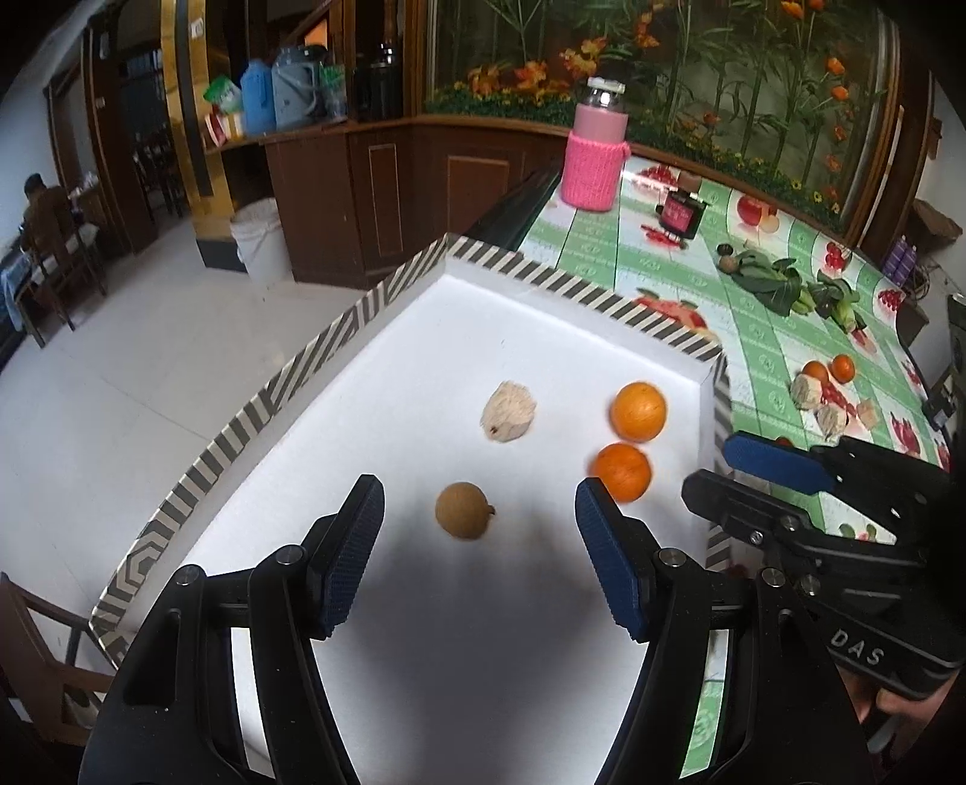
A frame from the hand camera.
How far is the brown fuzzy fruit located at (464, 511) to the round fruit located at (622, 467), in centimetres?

8 centimetres.

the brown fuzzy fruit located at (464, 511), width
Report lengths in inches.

1 inch.

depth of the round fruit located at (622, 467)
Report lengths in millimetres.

164 millimetres.

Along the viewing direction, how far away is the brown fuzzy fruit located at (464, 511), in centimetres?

16 centimetres.

